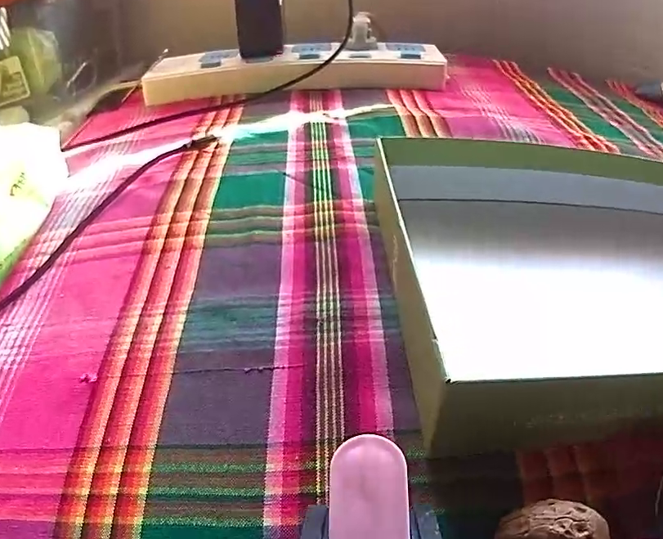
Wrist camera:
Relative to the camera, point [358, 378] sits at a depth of 16 centimetres.
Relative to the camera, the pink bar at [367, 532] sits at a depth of 9 centimetres.
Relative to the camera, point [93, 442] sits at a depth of 15 centimetres.
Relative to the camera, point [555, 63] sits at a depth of 56 centimetres.
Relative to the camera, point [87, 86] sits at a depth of 48 centimetres.
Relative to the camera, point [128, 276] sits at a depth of 21 centimetres.
